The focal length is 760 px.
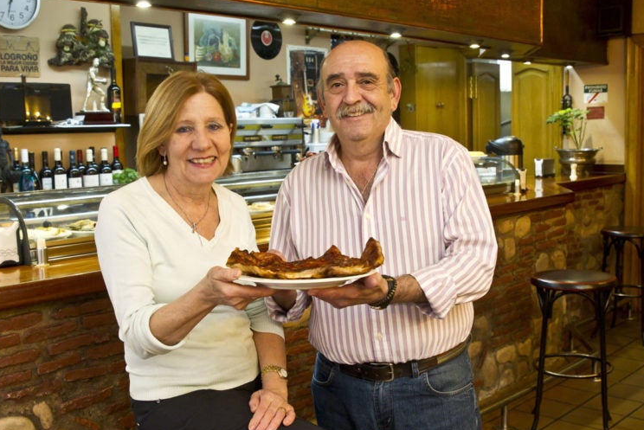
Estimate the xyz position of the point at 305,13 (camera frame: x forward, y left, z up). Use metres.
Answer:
(3.37, 0.08, 0.89)

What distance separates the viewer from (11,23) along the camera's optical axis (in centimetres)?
566

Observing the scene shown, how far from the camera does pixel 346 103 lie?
2.12m

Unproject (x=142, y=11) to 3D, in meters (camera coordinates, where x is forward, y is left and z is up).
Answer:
(6.80, 1.61, 1.82)

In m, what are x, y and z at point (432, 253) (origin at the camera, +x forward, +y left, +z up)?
(2.16, -0.31, -0.11)

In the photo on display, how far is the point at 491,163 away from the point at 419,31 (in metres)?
1.57

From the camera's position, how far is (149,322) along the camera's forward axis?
1.79 m

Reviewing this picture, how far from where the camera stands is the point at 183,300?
5.82 feet

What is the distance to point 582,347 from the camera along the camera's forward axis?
19.6 ft

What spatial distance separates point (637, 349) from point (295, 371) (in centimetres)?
373

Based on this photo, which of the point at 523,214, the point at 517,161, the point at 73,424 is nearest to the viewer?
the point at 73,424

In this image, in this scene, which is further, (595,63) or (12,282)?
(595,63)

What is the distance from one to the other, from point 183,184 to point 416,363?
2.70 ft

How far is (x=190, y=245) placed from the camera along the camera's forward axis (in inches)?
80.5

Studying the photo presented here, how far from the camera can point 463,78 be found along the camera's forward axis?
31.2ft

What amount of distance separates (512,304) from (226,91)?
127 inches

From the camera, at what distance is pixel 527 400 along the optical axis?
493cm

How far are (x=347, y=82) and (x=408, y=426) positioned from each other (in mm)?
973

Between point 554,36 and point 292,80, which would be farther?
point 292,80

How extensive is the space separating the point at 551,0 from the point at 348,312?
5230 millimetres

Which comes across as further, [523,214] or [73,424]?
[523,214]

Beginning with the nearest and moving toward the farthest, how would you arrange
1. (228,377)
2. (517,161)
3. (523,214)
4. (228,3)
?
(228,377)
(228,3)
(523,214)
(517,161)

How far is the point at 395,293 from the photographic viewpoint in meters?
1.91
